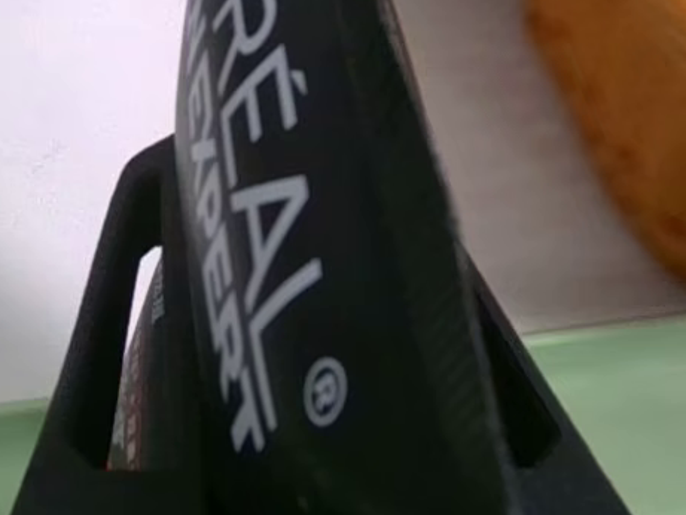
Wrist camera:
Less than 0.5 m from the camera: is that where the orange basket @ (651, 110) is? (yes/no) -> Yes
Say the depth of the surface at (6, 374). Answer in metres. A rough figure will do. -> 0.22 m
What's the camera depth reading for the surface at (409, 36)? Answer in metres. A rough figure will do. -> 0.30 m
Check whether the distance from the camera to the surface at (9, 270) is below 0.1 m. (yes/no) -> No
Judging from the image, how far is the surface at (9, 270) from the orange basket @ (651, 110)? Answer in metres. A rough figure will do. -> 0.16 m
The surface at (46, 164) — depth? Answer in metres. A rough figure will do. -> 0.25 m
